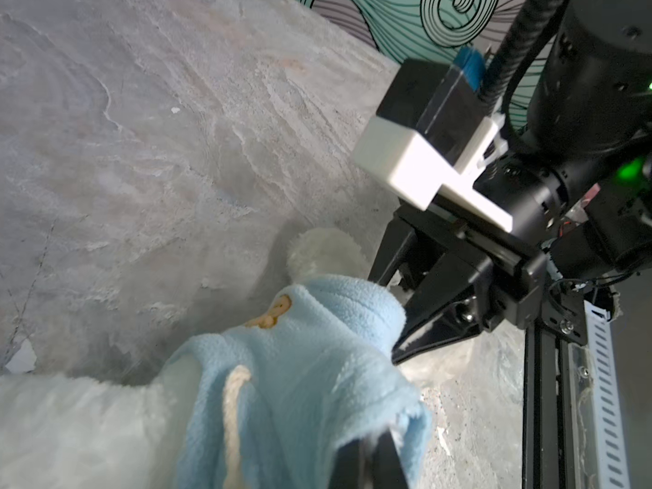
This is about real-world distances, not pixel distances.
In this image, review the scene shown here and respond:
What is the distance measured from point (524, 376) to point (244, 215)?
1.095 ft

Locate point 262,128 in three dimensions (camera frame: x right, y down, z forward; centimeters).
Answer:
(-7.1, -12.5, 37.7)

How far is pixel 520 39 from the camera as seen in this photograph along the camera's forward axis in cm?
10.5

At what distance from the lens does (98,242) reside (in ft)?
0.895

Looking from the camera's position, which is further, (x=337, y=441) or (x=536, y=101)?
(x=536, y=101)

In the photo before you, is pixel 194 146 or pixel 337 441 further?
pixel 194 146

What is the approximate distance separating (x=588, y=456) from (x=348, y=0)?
71.1 centimetres

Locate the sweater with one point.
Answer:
(301, 358)

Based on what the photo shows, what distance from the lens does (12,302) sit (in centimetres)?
24.0

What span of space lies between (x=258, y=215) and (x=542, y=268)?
25.2 cm

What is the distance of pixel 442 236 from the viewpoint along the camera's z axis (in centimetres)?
16.6

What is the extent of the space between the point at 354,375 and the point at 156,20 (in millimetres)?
488

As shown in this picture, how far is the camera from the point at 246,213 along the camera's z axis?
1.045 feet

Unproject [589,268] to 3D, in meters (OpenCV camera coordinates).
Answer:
(0.317, 0.027, 0.332)

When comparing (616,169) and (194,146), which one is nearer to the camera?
(616,169)

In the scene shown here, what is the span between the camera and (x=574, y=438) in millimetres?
279

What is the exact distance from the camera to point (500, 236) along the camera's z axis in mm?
152

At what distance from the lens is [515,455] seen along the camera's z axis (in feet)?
0.860
